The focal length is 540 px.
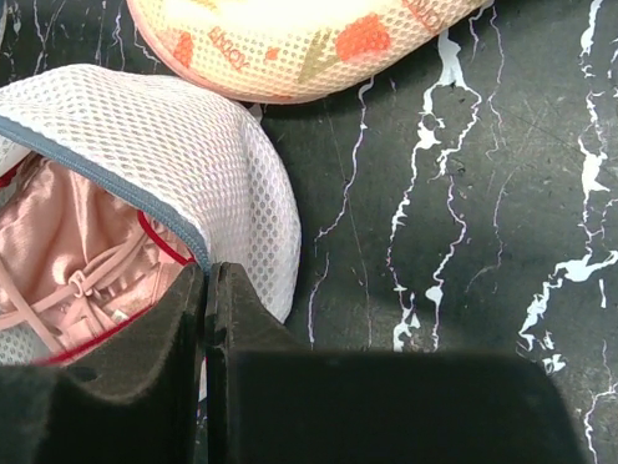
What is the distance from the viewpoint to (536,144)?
0.765 ft

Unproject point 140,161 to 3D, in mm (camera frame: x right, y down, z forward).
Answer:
(-46, -19, 143)

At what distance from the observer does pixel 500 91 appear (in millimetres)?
236

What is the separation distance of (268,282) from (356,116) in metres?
0.094

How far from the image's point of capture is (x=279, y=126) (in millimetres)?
265

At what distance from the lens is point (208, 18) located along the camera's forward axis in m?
0.219

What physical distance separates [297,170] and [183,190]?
0.125 meters

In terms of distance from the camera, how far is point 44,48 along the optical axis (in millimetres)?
308

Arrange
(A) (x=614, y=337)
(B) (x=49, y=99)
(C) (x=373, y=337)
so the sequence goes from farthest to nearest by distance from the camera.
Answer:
(C) (x=373, y=337), (A) (x=614, y=337), (B) (x=49, y=99)

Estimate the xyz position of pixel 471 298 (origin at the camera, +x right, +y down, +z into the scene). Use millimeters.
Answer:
(69, 28, 244)

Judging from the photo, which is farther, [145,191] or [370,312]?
[370,312]

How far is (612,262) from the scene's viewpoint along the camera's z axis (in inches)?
8.98

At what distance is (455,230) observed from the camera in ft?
0.802

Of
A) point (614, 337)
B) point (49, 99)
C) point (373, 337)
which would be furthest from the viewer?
point (373, 337)

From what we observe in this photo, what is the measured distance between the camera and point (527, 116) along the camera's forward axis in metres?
0.234

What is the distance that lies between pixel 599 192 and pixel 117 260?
0.657 ft

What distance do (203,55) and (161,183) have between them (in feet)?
0.344

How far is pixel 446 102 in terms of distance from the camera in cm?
24.3

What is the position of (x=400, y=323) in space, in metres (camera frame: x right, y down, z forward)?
(0.040, 0.041, 0.253)

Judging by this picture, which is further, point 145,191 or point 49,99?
point 49,99

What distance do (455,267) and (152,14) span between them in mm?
173

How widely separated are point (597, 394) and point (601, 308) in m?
0.034

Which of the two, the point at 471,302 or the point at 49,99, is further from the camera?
the point at 471,302
